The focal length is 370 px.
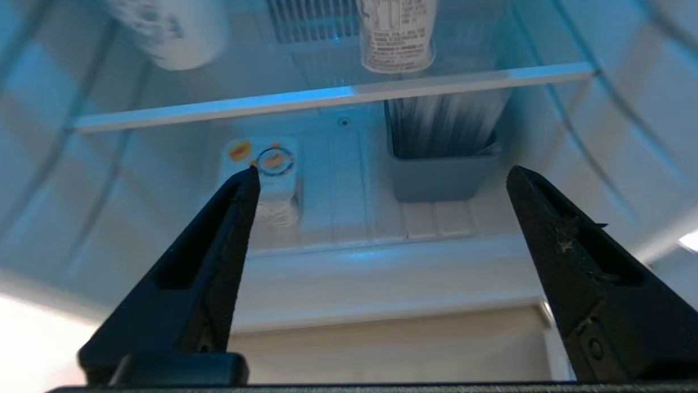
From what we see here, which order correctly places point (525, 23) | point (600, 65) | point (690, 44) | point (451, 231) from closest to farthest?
1. point (690, 44)
2. point (600, 65)
3. point (525, 23)
4. point (451, 231)

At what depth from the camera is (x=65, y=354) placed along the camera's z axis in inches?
14.04

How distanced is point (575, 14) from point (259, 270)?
11.32 inches

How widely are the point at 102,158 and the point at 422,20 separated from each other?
21.3cm

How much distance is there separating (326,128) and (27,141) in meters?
0.239

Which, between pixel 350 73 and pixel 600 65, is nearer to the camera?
pixel 600 65

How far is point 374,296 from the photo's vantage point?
30.1 cm

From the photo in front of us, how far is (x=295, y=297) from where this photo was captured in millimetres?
308

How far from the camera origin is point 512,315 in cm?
32.6

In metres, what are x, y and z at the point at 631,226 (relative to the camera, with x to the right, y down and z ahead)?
(0.143, 0.015, 0.182)

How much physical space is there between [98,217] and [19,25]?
0.111 metres

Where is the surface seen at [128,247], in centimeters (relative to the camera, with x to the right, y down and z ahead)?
(-15.6, 3.6, 26.2)

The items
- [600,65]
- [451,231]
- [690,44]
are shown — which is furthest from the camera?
[451,231]

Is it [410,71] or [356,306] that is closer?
[410,71]

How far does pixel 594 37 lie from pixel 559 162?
0.260 feet

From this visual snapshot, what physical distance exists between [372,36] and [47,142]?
184mm

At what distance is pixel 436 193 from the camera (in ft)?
1.020

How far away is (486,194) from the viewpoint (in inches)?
12.80

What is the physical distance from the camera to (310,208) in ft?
1.119

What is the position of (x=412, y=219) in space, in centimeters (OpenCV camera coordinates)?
(5.7, 2.1, 32.7)

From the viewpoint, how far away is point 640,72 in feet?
0.519

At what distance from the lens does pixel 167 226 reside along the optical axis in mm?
306
